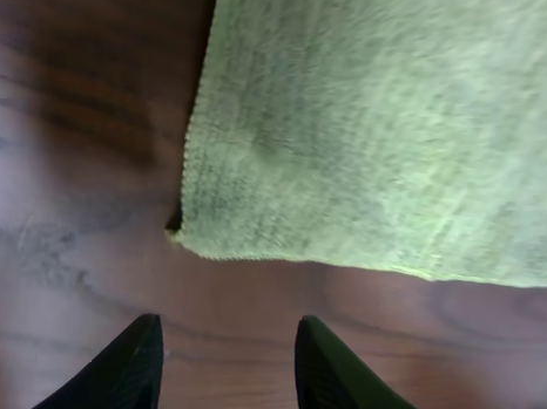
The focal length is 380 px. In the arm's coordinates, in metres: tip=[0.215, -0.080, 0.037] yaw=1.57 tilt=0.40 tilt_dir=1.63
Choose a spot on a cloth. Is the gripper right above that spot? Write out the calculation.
Cloth: at (393, 134)
Spot straight below the gripper: (169, 237)
Error right in the picture ≈ 0.095 m
Error up in the picture ≈ 0.030 m
Picture right, in the arm's axes = (cos(yaw), sin(yaw)) = (cos(1.57), sin(1.57)) = (0.001, 1.000)
Picture up, in the arm's axes = (-sin(yaw), cos(yaw)) = (-1.000, 0.001)
Move = error right × picture right + error up × picture up = 0.095 × (0.001, 1.000) + 0.030 × (-1.000, 0.001) = (-0.030, 0.095) m
Goal = tip + move = (0.215, -0.080) + (-0.030, 0.095) = (0.185, 0.015) m
Length of the move = √((-0.030)² + 0.095²) = 0.100 m
Lined up (within 0.02 m)? 0.100 ≥ 0.02, so no
